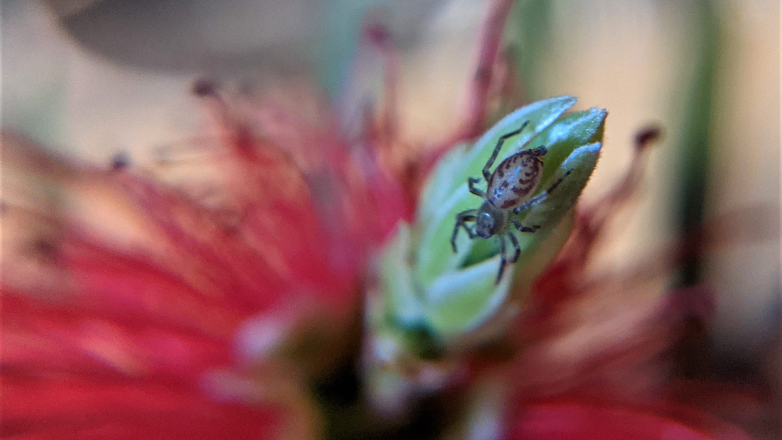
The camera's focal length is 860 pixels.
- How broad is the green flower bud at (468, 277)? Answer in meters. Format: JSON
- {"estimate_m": 0.006}
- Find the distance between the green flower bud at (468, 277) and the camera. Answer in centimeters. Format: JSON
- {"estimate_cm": 3.4}
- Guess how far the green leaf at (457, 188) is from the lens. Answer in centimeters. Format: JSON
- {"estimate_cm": 3.5}
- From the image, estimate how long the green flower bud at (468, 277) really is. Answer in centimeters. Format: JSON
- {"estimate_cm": 1.4}
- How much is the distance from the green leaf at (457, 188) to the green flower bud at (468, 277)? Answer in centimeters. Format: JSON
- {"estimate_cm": 0.4}
